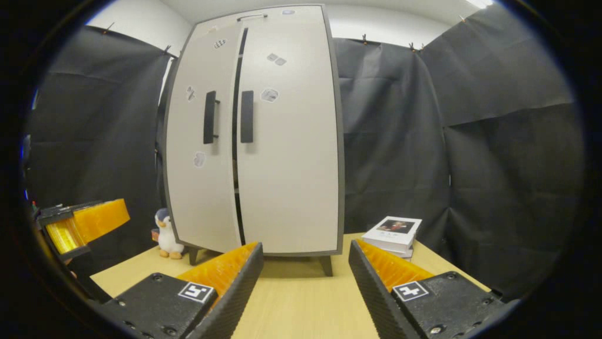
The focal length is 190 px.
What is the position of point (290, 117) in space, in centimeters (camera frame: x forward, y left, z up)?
(44.6, 2.7, 14.4)

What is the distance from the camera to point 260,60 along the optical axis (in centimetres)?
42.9

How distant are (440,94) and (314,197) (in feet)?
3.577

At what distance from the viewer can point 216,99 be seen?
1.352ft

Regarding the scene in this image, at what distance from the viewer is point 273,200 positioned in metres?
0.450

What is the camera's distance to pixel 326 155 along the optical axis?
0.463 m

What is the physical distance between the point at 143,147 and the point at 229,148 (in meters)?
0.852

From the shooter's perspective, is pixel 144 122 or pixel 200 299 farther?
pixel 144 122

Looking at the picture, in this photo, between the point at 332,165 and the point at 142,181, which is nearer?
the point at 332,165

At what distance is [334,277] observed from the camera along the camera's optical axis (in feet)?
1.520

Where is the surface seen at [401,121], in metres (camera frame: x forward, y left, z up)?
(0.965, -0.590, 0.322)

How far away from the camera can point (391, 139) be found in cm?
98.0

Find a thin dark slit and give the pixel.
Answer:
[234, 147]

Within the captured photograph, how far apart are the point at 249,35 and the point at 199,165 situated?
47.3 cm

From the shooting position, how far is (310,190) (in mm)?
460

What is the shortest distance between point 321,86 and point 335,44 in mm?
863

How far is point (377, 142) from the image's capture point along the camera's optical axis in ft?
3.235

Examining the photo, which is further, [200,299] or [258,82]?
[258,82]
